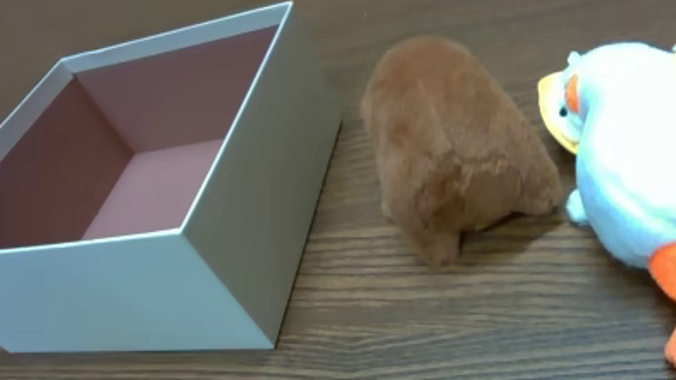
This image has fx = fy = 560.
- If the two vertical halves of the frame changed places, would the duck @ (675,153) be found to the right of the centre line?
= no
- The brown plush @ (454,145) lands on which side, right or left, if the image is flipped top-to-bottom?
= right
- On a mirror-reversed display of this view, which side of the duck @ (675,153) would the brown plush @ (454,145) show up on, right or left?
= right
